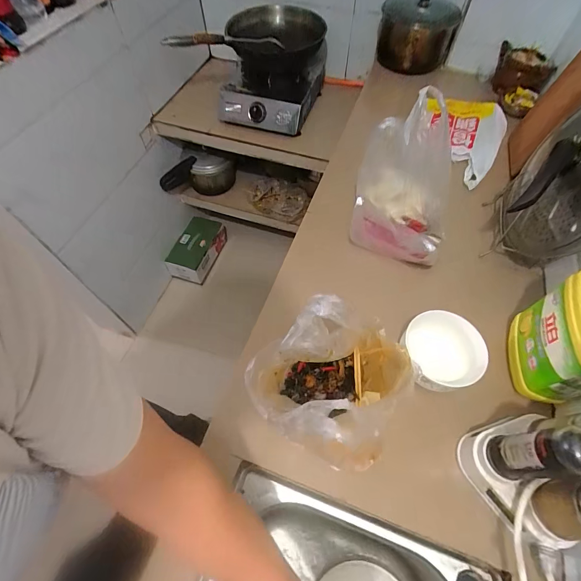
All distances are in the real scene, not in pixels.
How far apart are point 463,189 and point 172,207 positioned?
1.154 m

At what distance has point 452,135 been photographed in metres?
0.817

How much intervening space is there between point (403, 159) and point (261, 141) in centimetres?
66.9

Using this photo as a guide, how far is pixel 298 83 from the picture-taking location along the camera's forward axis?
44.41 inches

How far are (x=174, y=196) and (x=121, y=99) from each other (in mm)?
422

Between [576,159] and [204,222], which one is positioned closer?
[576,159]

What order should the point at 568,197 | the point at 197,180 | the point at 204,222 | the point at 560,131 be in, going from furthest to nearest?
the point at 204,222 → the point at 197,180 → the point at 560,131 → the point at 568,197

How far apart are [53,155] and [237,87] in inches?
26.35

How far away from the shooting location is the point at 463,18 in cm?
87.7

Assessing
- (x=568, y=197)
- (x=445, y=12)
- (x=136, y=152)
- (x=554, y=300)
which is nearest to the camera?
(x=554, y=300)

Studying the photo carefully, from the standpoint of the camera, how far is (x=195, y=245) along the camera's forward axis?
61.03 inches

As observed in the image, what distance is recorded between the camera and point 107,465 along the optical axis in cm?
23.7

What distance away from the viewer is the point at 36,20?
0.770 meters

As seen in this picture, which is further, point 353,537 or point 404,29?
point 404,29

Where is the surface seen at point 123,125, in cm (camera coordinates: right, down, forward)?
(-56.9, -56.2, 109.1)

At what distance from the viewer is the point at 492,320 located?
68.1 centimetres

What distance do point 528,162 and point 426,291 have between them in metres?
0.320

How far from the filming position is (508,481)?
1.413 feet

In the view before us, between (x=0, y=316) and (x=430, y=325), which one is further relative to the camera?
(x=430, y=325)

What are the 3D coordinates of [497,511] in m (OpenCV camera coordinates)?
(0.280, 0.299, 0.452)

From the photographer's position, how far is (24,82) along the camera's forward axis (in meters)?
0.943

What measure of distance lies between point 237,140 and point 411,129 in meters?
0.729

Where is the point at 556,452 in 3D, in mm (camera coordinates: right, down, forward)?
(273, 166, 341)
